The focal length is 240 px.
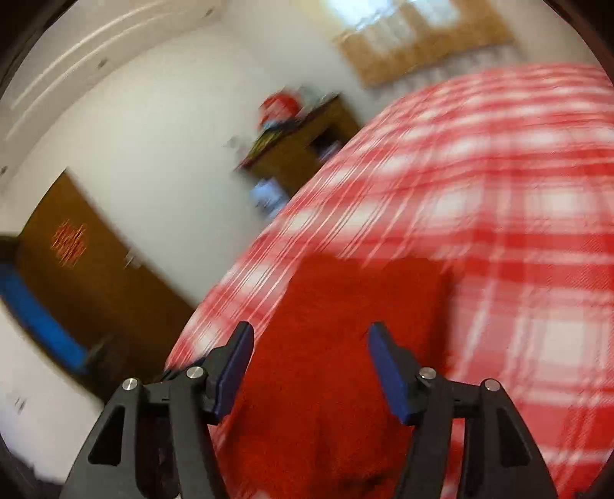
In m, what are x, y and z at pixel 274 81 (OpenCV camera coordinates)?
(-0.384, -2.086, 2.074)

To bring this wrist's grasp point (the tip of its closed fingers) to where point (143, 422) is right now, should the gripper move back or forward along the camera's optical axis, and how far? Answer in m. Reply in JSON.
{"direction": "back", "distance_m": 0.082}

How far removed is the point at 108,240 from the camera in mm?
1287

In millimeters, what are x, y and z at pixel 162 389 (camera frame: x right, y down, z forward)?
(-50, 43, 61)

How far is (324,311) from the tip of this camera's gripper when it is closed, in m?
0.10

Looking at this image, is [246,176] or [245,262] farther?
[246,176]

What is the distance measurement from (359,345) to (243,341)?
0.11m

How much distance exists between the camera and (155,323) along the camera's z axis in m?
1.50

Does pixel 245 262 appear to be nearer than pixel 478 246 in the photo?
No

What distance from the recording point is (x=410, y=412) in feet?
0.18

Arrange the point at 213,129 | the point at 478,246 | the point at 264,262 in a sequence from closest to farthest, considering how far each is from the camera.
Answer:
1. the point at 478,246
2. the point at 264,262
3. the point at 213,129

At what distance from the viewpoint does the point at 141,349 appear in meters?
1.39

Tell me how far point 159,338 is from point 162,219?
3.122 ft

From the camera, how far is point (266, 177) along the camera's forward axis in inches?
74.35

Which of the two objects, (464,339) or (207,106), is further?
(207,106)

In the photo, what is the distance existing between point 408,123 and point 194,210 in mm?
1773

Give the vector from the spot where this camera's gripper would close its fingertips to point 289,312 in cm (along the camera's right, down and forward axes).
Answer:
(-2.2, 1.6, 12.5)

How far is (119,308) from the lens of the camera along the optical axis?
128.6 cm

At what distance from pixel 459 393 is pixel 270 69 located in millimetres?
3069

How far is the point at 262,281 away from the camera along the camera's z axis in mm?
422

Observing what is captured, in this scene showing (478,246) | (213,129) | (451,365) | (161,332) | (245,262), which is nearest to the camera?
(451,365)

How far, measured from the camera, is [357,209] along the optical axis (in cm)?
39.5

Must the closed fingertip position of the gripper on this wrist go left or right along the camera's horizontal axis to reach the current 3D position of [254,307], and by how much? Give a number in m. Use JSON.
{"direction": "left", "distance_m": 0.090}

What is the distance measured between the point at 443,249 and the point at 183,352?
0.52 meters

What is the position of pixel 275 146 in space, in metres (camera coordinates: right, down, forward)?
(-0.248, -0.891, 1.609)

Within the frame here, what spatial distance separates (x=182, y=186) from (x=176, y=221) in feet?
0.99

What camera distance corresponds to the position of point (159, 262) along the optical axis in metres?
1.66
